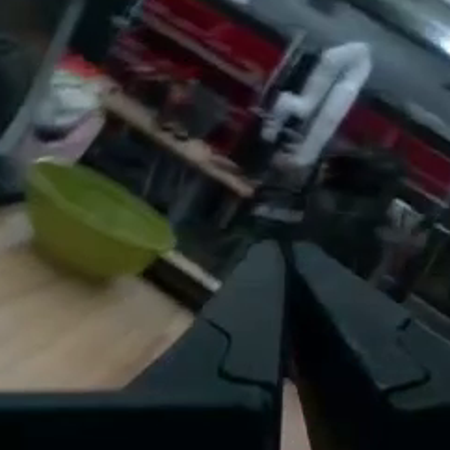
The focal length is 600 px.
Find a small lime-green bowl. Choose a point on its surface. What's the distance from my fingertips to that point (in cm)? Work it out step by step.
Where the fingertips would meet: pixel (293, 272), depth ≈ 11.0 cm
Small lime-green bowl: pixel (103, 233), depth ≈ 63.5 cm
Ahead = object depth − fingertip depth = 63.5 − 11.0 = 52.5 cm
Right of the fingertips ≈ -15.1 cm
Down from the fingertips ≈ 5.0 cm
Straight-line distance = √(ahead² + right² + down²) = √(52.5² + (-15.1)² + 5.0²) = 54.9 cm
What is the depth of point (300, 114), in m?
2.71
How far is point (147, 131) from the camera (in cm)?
273.2
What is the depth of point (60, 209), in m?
0.63
